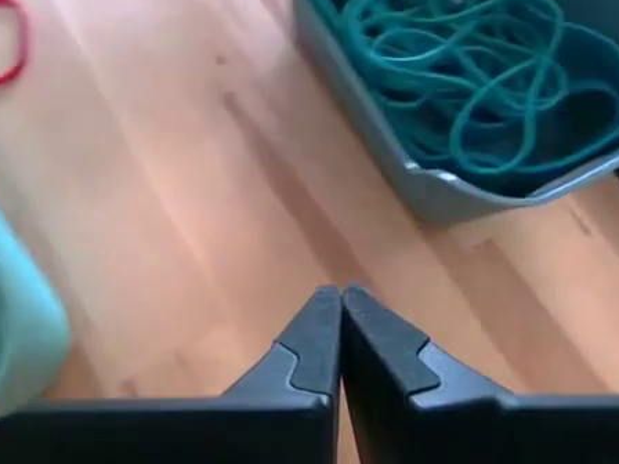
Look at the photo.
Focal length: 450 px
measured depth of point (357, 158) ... 7.8 in
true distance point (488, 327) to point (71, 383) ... 6.5 in
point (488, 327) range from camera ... 7.3 in
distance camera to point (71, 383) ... 6.5 in
